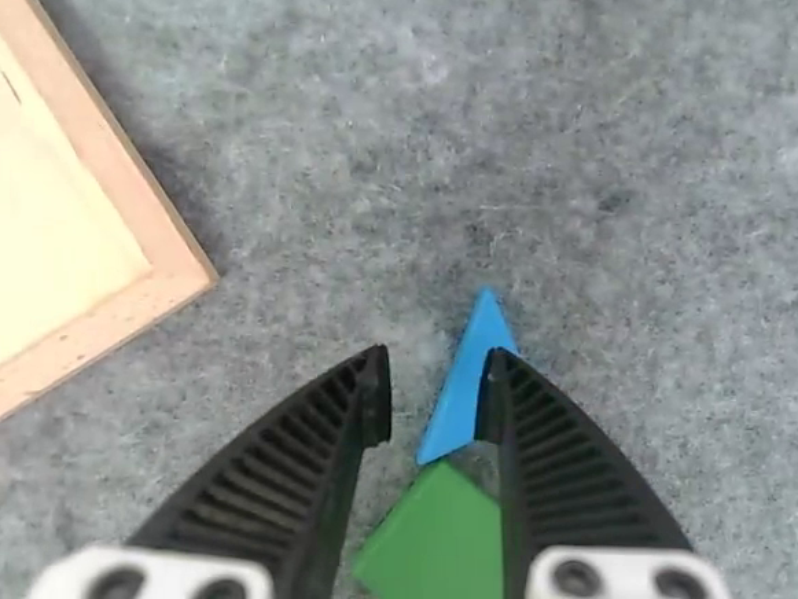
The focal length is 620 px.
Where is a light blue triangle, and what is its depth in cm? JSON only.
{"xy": [462, 379], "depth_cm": 15.8}
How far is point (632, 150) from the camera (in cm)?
17.0
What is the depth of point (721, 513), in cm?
17.2
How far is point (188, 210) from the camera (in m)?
0.16
